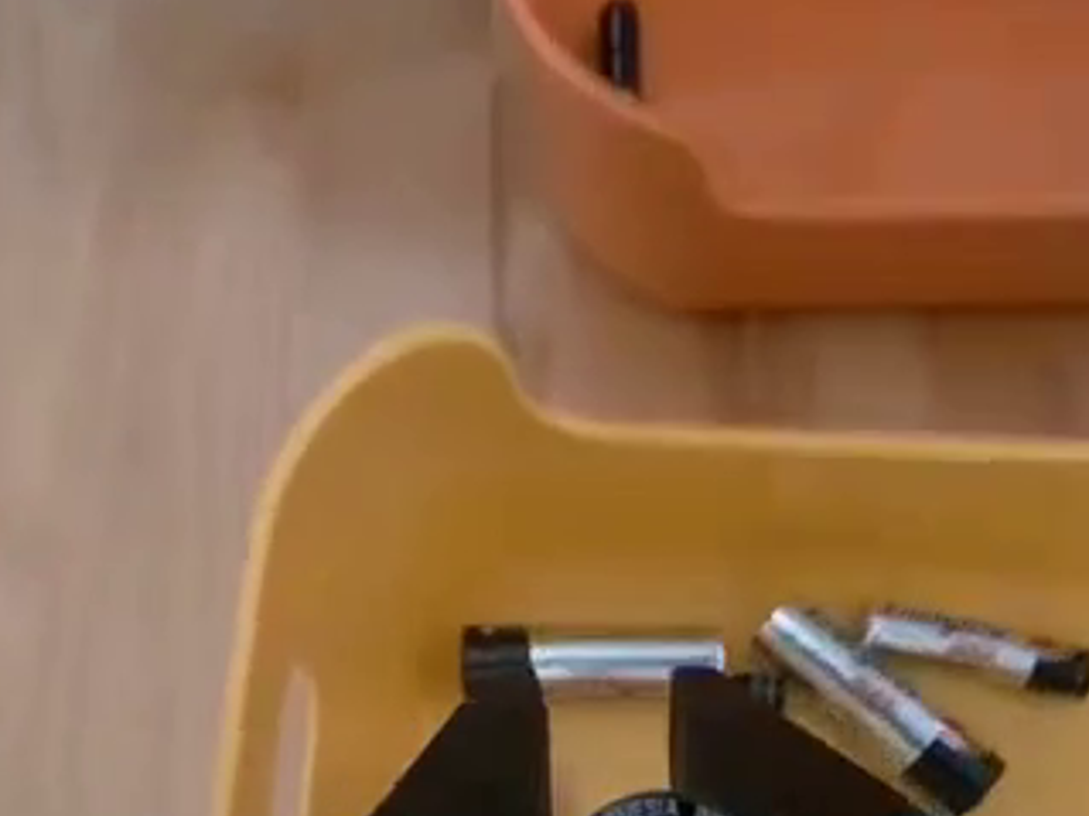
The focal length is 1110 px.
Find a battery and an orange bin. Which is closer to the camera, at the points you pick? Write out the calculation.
Battery: pixel (950, 766), depth: about 20.1 cm
Orange bin: pixel (988, 104), depth: about 26.6 cm
Comparison: 20.1 < 26.6
Closer: battery
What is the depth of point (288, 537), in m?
0.15
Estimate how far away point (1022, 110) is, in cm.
26.5
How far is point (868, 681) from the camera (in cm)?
20.7
